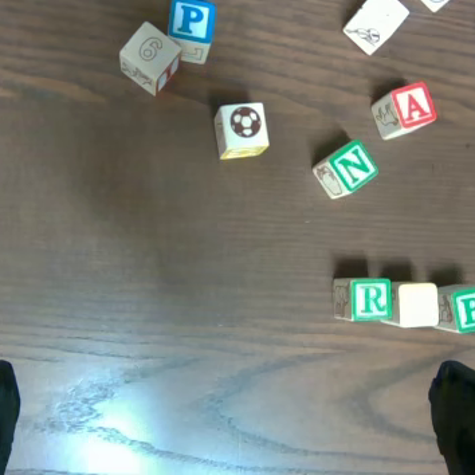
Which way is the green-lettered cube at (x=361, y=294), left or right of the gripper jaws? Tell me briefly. Right.
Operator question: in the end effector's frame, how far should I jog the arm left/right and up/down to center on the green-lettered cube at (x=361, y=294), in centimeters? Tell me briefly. The gripper should go 9.7 centimetres right and 9.7 centimetres down.
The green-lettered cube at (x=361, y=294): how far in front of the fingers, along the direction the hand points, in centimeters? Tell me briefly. Around 18.1 centimetres forward.
